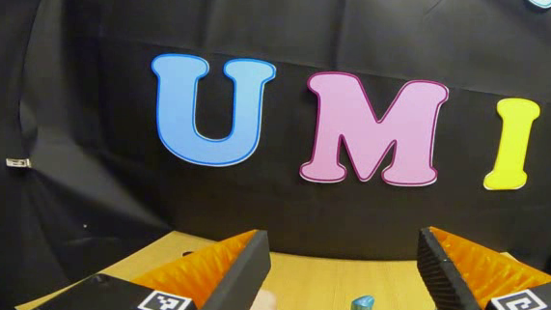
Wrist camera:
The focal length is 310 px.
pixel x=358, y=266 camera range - 34.8 inches
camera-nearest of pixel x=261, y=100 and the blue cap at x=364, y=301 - the blue cap at x=364, y=301
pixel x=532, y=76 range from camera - 25.4 inches
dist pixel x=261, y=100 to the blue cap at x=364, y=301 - 22.5 inches
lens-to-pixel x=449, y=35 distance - 26.2 inches
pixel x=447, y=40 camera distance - 26.3 inches
